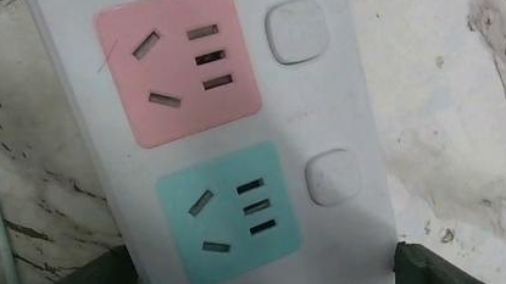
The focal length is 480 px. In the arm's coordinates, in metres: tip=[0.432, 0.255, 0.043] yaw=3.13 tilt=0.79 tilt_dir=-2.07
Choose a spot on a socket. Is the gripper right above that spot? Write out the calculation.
Socket: pixel (181, 67)
Where the gripper would land: (272, 254)
Error right in the image ≈ -0.028 m
Error up in the image ≈ 0.056 m
Image right, in the arm's axes = (cos(yaw), sin(yaw)) = (cos(3.13), sin(3.13)) = (-1.000, 0.012)
Image up, in the arm's axes = (-sin(yaw), cos(yaw)) = (-0.012, -1.000)
Move = error right * image right + error up * image up = -0.028 * (-1.000, 0.012) + 0.056 * (-0.012, -1.000) = (0.027, -0.056) m
Target = tip + move = (0.432, 0.255) + (0.027, -0.056) = (0.459, 0.199) m
Distance to move = sqrt(0.027^2 + (-0.056)^2) = 0.062 m
Lined up (within 0.02 m)? 0.062 >= 0.02, so no
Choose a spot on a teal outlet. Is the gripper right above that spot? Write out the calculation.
Teal outlet: pixel (227, 206)
Where the gripper would land: (272, 254)
Error right in the image ≈ -0.017 m
Error up in the image ≈ 0.020 m
Image right, in the arm's axes = (cos(yaw), sin(yaw)) = (cos(3.13), sin(3.13)) = (-1.000, 0.012)
Image up, in the arm's axes = (-sin(yaw), cos(yaw)) = (-0.012, -1.000)
Move = error right * image right + error up * image up = -0.017 * (-1.000, 0.012) + 0.020 * (-0.012, -1.000) = (0.017, -0.020) m
Target = tip + move = (0.432, 0.255) + (0.017, -0.020) = (0.449, 0.235) m
Distance to move = sqrt(0.017^2 + (-0.020)^2) = 0.026 m
Lined up (within 0.02 m)? 0.026 >= 0.02, so no
